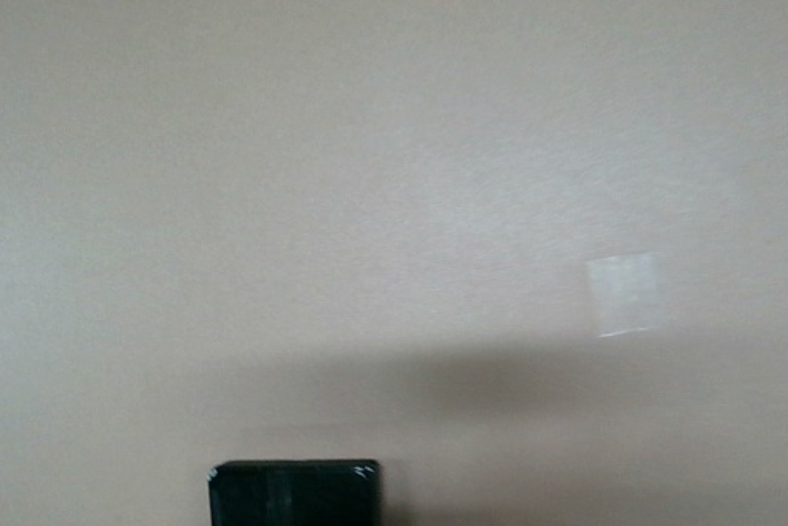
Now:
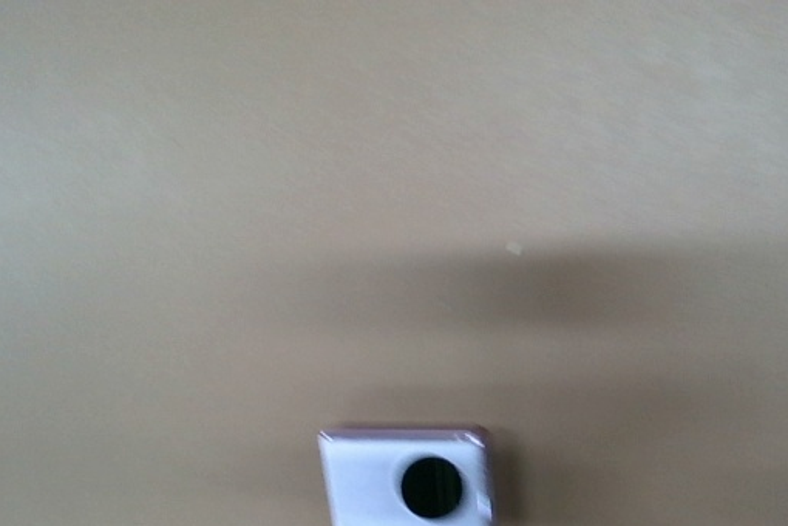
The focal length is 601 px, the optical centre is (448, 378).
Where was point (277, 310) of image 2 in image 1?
out of view
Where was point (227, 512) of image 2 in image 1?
out of view
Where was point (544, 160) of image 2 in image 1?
out of view
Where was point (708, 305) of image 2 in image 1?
[141, 451]
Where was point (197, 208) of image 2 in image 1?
out of view
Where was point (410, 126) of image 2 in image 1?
out of view
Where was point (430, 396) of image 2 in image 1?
out of view
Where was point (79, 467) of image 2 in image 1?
out of view
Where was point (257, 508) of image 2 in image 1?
out of view
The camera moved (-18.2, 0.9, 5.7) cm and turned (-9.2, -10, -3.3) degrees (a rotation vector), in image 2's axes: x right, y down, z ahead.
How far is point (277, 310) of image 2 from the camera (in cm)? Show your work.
Same point in image 1: out of view, so can't triangulate
Estimated depth ≈ 27.0 cm
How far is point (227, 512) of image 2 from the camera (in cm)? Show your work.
Same point in image 1: out of view, so can't triangulate
Estimated depth ≈ 31.4 cm
